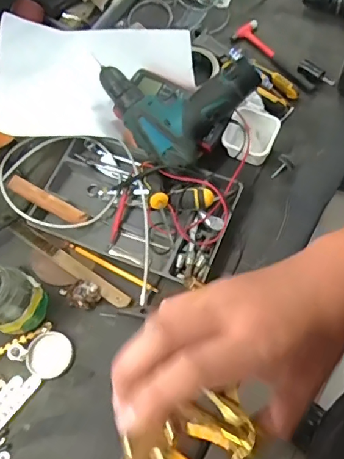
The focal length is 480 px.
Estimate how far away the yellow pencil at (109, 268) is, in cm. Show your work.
Edges: (68, 244), (157, 292)
Physical size across the view ≈ 14.3 cm
Apparent size = √((157 - 68)² + (292 - 244)²) = 101 px
Depth = focal length × physical size / apparent size = 480 × 14.3 / 101 = 68.0 cm
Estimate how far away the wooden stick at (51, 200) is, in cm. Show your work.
Edges: (9, 180), (84, 221)
Physical size across the view ≈ 12.5 cm
Apparent size = √((84 - 9)² + (221 - 180)²) = 85 px
Depth = focal length × physical size / apparent size = 480 × 12.5 / 85 = 70.6 cm
